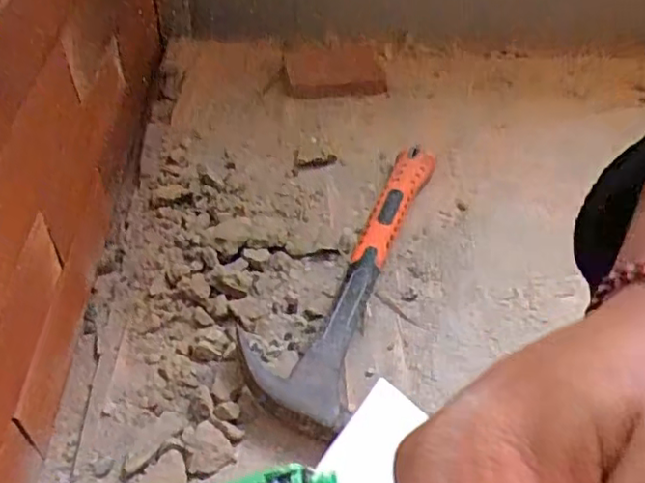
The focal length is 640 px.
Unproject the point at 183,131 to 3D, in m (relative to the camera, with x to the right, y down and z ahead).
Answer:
(-0.137, -0.109, 0.636)

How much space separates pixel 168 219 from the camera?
553 millimetres

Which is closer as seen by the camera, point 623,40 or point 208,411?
point 208,411

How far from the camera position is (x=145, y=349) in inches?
18.81

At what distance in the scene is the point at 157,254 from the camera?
1.724 ft

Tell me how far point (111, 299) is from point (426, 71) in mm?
498

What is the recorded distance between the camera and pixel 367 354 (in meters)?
0.491

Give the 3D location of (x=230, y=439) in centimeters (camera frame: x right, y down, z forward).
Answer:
(-6.2, 13.3, 43.2)

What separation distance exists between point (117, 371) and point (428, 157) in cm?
33.9

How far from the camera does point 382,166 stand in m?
0.644

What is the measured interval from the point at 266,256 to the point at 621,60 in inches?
24.57

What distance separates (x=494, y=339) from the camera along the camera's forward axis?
1.683ft

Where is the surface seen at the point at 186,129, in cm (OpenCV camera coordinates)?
(-13.6, -11.2, 64.4)

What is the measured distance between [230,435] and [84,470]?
0.315ft

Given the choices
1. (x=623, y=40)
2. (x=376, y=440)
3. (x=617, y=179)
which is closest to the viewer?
(x=617, y=179)

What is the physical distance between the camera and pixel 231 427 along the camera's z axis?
43.4 cm

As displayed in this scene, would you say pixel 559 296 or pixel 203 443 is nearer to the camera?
pixel 203 443

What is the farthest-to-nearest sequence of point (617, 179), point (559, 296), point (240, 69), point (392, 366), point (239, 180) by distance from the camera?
1. point (240, 69)
2. point (239, 180)
3. point (559, 296)
4. point (392, 366)
5. point (617, 179)

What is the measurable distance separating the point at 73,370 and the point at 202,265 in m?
0.124

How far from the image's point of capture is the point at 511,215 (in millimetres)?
620

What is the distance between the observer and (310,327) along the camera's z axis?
503 millimetres

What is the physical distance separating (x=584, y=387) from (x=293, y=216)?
1.525 ft

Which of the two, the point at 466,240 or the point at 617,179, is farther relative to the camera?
the point at 466,240
